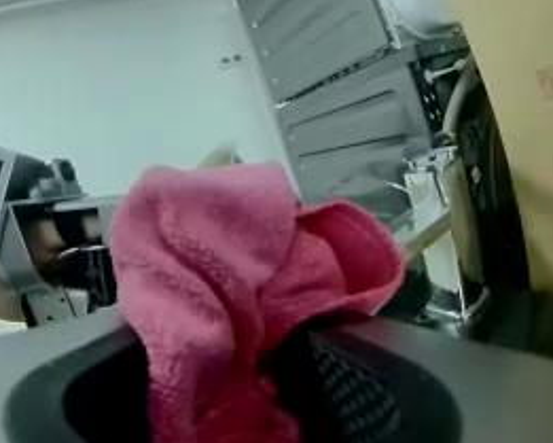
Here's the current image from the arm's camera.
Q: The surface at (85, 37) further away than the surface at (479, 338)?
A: Yes
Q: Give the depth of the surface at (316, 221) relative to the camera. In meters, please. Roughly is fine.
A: 0.11 m
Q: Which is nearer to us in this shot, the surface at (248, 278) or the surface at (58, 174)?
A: The surface at (248, 278)
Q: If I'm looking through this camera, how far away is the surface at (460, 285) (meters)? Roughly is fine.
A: 0.29 m
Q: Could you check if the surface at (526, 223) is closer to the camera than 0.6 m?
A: Yes
